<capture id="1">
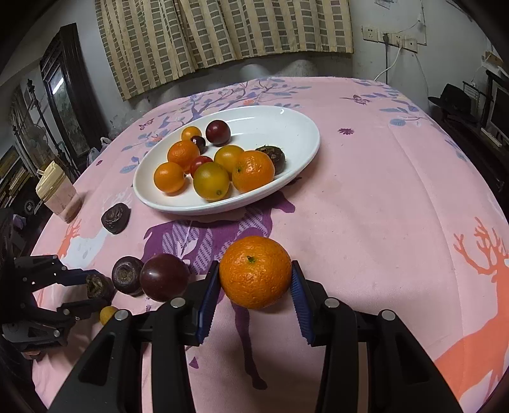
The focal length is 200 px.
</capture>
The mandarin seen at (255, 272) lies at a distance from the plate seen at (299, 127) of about two hundred thirty-three millimetres.
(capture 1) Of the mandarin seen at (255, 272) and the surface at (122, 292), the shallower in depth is the mandarin seen at (255, 272).
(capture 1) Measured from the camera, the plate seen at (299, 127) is two hundred fifty-eight millimetres away.
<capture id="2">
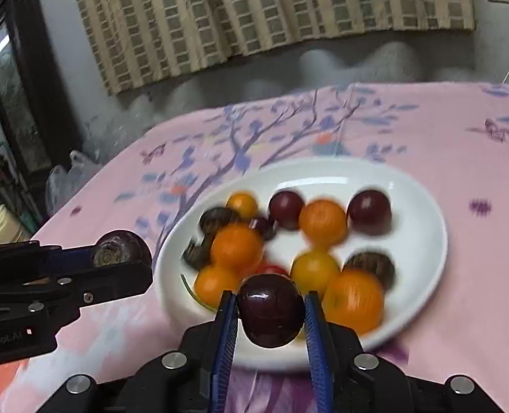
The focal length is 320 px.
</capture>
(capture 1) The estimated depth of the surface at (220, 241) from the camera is one hundred seventy-five millimetres.
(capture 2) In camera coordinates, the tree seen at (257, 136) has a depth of five hundred thirty-seven millimetres.
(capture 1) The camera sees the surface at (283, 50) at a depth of six hundred ninety-four millimetres.
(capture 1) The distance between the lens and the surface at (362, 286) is one hundred twenty-one millimetres.
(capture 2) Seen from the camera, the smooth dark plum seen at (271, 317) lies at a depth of one hundred ten millimetres.
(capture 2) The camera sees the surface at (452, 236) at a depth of two hundred forty-seven millimetres.
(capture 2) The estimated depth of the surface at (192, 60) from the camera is nine hundred ninety-five millimetres.
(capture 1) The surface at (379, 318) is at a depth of sixty-three millimetres.
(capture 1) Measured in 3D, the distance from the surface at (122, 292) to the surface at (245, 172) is one hundred sixty-three millimetres.
